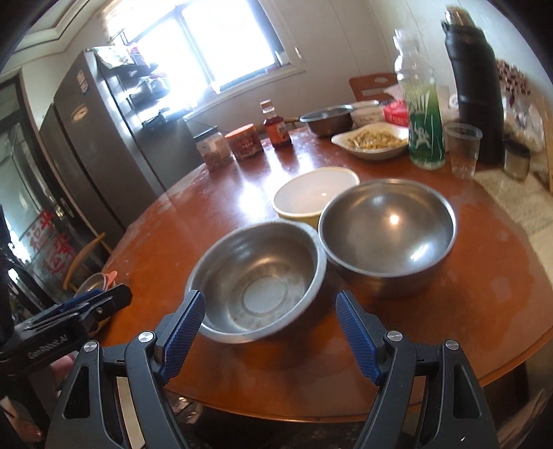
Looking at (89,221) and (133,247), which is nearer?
(133,247)

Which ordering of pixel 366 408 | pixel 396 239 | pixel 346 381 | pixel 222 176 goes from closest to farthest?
pixel 366 408 < pixel 346 381 < pixel 396 239 < pixel 222 176

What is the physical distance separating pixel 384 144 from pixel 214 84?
1365 mm

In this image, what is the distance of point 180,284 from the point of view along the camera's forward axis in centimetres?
28.4

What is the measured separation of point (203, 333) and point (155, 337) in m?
0.093

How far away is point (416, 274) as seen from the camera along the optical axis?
105 mm

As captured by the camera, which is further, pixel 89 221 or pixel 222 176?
pixel 89 221

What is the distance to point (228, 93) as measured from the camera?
3.918ft

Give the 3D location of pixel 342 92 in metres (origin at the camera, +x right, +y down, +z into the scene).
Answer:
(0.459, -0.948, 1.112)

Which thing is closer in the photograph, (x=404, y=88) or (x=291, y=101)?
(x=404, y=88)

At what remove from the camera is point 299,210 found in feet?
0.937

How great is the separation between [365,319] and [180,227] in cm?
42.6

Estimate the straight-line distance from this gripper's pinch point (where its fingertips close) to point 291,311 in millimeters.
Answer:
26

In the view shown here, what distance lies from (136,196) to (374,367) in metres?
1.276

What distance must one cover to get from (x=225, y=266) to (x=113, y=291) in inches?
5.25

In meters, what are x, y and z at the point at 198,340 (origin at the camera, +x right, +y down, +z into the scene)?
(-0.079, 0.112, 0.199)

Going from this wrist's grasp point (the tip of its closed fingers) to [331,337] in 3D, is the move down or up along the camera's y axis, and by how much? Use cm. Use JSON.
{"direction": "down", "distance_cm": 4.7}

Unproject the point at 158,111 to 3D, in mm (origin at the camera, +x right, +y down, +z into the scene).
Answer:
(-648, -708, 932)

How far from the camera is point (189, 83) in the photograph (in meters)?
1.197

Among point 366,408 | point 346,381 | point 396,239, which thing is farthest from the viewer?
point 396,239

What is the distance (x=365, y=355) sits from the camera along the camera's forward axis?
0.070 m

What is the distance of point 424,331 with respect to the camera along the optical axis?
0.124m

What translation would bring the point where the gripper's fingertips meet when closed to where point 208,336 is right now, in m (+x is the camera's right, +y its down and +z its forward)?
(-0.052, 0.043, 0.021)

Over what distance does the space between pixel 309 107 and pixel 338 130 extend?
2.999 feet

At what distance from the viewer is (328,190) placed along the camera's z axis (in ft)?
0.915

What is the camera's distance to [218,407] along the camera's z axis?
13.5 cm

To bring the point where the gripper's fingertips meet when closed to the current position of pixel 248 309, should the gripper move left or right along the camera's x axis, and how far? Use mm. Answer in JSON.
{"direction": "left", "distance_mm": 26}
